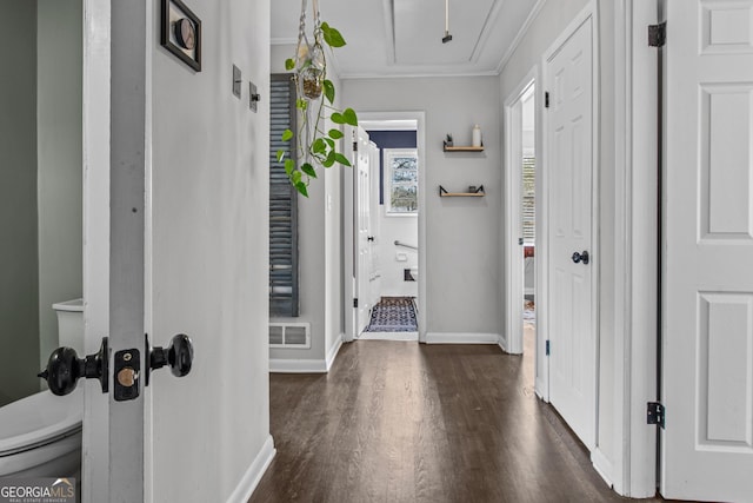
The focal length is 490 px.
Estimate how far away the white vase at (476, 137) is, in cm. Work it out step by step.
Edges: (476, 124), (476, 147)
Physical size: about 20.7 cm
Size in pixels = 147 - 124 = 23 px
Distance = focal length * physical size / size in pixels = 490 * 20.7 / 23 = 441.0 cm
